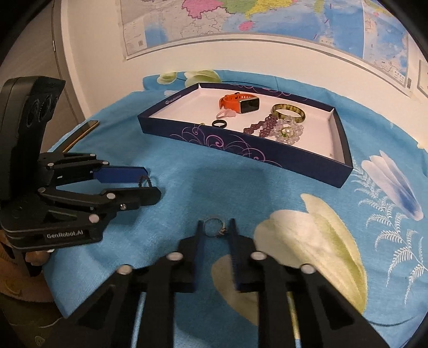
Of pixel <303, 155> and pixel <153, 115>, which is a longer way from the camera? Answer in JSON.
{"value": "pixel <153, 115>"}
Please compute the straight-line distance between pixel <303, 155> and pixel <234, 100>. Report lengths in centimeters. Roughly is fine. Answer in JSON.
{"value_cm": 20}
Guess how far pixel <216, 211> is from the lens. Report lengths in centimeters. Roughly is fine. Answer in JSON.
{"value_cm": 14}
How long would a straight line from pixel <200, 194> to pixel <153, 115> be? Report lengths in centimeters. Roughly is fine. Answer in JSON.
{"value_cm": 19}
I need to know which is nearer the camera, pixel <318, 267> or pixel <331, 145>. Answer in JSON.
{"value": "pixel <318, 267>"}
